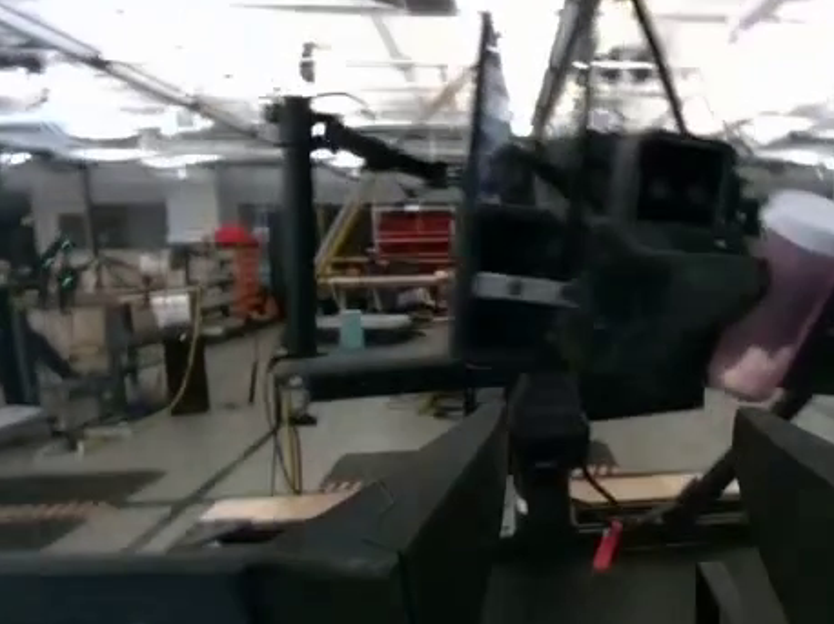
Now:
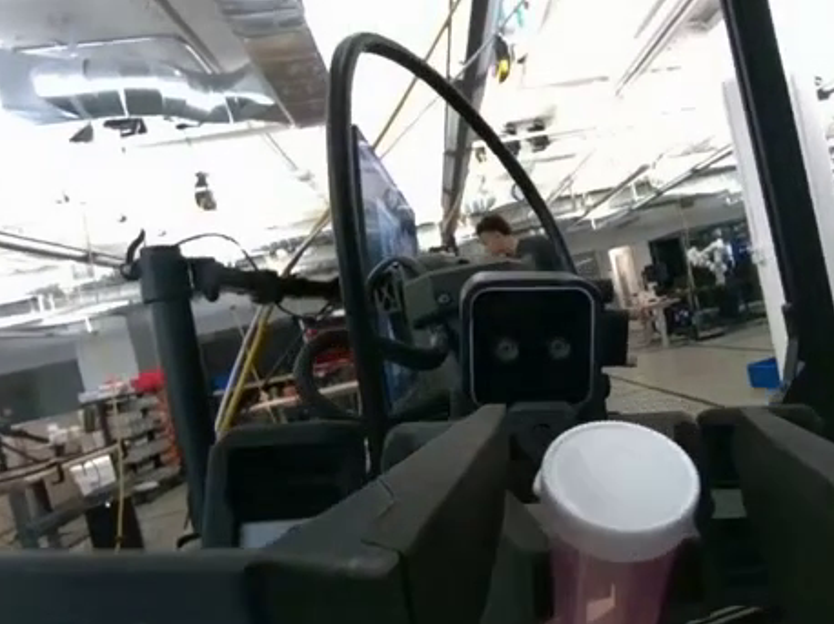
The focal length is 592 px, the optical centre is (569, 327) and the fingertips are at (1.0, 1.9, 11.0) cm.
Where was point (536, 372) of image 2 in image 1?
[678, 208]
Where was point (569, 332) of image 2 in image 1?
[705, 183]
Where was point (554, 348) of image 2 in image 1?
[692, 195]
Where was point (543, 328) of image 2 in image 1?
[687, 177]
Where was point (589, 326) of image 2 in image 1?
[720, 179]
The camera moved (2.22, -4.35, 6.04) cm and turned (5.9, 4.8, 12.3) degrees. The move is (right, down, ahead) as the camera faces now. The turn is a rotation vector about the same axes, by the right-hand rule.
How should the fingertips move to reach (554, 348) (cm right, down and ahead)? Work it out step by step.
In image 1: (692, 195)
Lens distortion: small
Corrected for the turn = (692, 195) rotated by (-5.9, -4.8, -12.3) degrees = (616, 241)
Shift in y = 241 − 348 = -107 px
Pixels from centre = 241 − 327 = -86 px
Depth = (focal length × move down − pixels from centre × move ahead) / shift = (592 × (-4.35) − (-86) × 6.04) / (-107) = (-2575.2 − (-519.44)) / (-107) = -2055.76 / (-107) = 19.2 cm
Right of the camera = (x − centre x) × depth / focal length = (554 − 569) × 19.2 / 592 = -0.5 cm
Down from the camera = (y − centre y) × depth / focal length = (348 − 327) × 19.2 / 592 = 0.7 cm
Offset = (right, down, depth) − fingertips = (-0.5, 0.7, 19.2) − (1.0, 1.9, 11.0) = (-1.5, -1.2, 8.2) cm
Would the fingertips close on that exact spot? no
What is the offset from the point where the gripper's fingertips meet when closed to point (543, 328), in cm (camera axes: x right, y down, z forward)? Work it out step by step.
In image 1: (687, 177)
Lens distortion: small
Corrected for the turn = (687, 177) rotated by (-5.9, -4.8, -12.3) degrees = (608, 226)
Shift in y = 226 − 328 = -102 px
Pixels from centre = 226 − 327 = -101 px
Depth = (focal length × move down − pixels from centre × move ahead) / shift = (592 × (-4.35) − (-101) × 6.04) / (-102) = (-2575.2 − (-610.04)) / (-102) = -1965.16 / (-102) = 19.3 cm
Right of the camera = (x − centre x) × depth / focal length = (543 − 569) × 19.3 / 592 = -0.8 cm
Down from the camera = (y − centre y) × depth / focal length = (328 − 327) × 19.3 / 592 = 0.0 cm
Offset = (right, down, depth) − fingertips = (-0.8, 0.0, 19.3) − (1.0, 1.9, 11.0) = (-1.8, -1.9, 8.3) cm
Would the fingertips close on that exact spot? no
